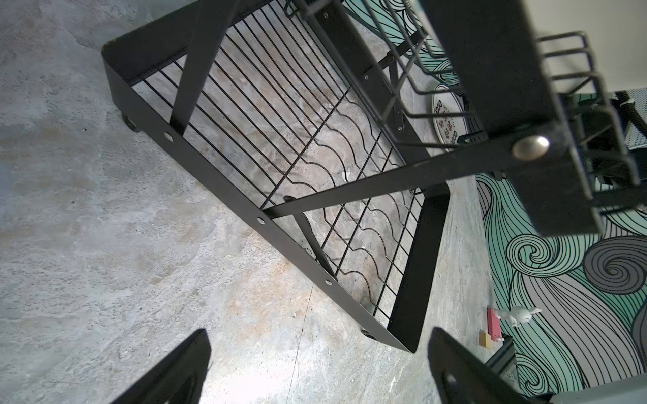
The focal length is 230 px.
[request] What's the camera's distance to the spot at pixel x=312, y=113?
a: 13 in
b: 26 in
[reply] a
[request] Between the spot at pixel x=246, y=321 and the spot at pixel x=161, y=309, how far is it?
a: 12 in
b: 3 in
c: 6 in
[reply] b
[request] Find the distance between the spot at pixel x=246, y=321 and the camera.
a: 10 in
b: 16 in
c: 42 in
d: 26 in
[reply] a
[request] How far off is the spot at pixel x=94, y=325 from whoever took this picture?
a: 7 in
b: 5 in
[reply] a
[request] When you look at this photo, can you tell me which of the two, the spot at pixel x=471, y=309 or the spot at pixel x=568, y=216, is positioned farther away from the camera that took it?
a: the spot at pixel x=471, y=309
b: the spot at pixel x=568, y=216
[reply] a
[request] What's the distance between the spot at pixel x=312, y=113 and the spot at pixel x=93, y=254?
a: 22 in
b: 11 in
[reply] b
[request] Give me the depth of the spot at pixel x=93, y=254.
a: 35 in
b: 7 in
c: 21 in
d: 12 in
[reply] b
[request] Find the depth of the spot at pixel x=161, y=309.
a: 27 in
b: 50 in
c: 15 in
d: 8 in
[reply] d
